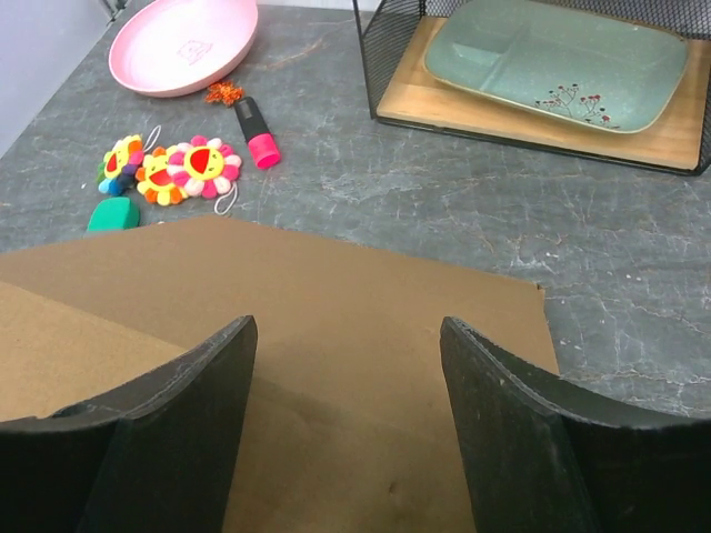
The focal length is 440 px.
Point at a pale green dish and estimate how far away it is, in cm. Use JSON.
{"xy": [593, 71], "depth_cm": 39.9}
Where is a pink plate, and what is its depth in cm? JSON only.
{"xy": [179, 47], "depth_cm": 56.7}
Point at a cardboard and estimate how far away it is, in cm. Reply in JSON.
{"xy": [349, 449], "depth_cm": 13.2}
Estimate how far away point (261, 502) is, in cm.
12.2
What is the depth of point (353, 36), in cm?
52.2
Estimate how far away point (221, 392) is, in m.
0.111
